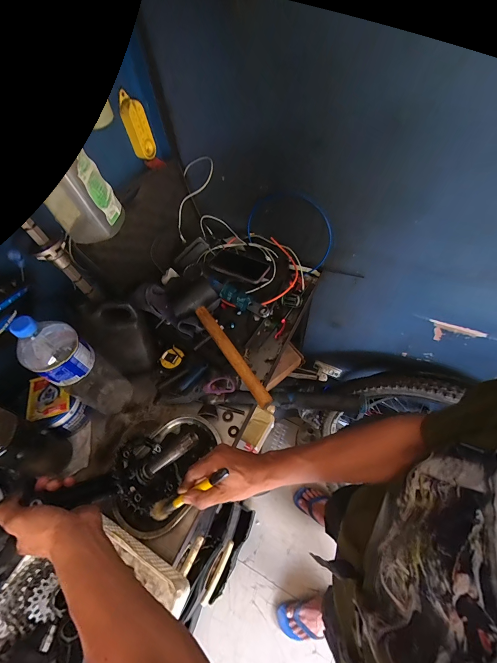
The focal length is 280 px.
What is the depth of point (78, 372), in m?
0.490
